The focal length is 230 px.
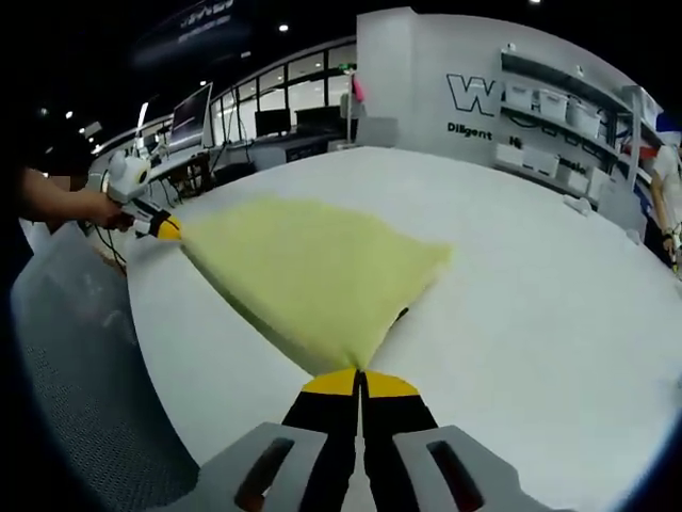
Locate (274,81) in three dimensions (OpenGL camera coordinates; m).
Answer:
(-1.647, 3.877, -3.302)

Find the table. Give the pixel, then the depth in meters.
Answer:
[533,288], 0.198 meters

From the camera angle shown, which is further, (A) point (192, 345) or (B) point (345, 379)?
(A) point (192, 345)

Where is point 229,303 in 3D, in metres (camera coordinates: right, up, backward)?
(-0.123, -0.037, -0.199)

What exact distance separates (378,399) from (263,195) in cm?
48.3

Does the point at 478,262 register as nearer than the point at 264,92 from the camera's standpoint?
Yes

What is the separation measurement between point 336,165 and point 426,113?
2235mm

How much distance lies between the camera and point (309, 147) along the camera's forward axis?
2152mm

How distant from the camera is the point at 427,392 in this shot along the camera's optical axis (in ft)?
0.414

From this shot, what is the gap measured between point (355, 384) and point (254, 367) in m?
0.092

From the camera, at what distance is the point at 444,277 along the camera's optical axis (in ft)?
0.722

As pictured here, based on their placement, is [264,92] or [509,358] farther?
[264,92]

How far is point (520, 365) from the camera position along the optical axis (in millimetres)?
130

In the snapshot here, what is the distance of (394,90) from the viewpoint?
6.380 ft

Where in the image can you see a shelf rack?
[565,117]

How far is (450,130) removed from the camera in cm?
207.7

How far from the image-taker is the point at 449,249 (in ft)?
0.858

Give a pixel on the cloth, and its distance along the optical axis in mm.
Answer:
[309,272], 221 mm

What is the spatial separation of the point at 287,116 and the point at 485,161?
2.624 metres

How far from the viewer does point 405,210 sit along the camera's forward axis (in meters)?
0.361
